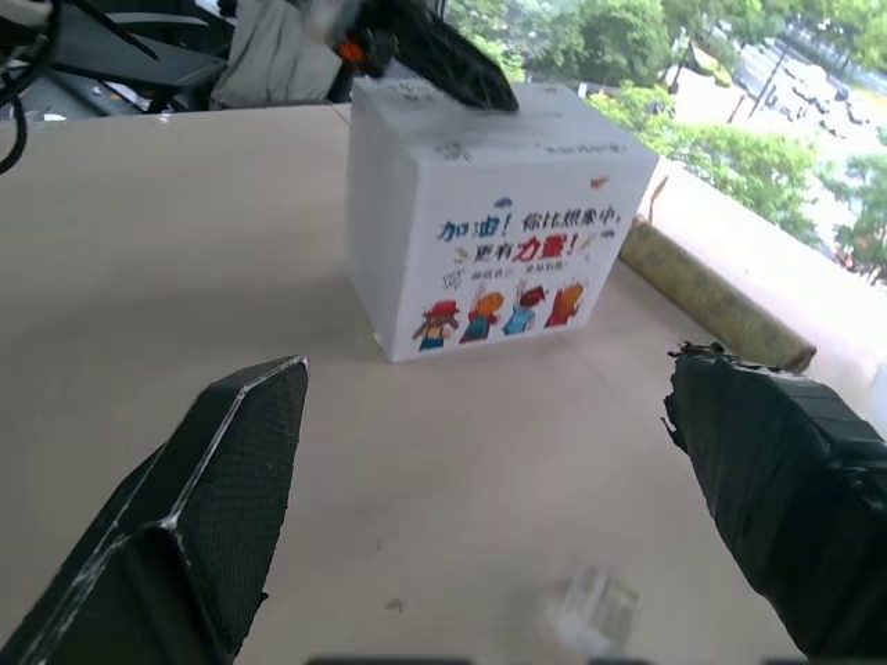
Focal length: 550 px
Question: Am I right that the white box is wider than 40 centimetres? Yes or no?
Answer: No.

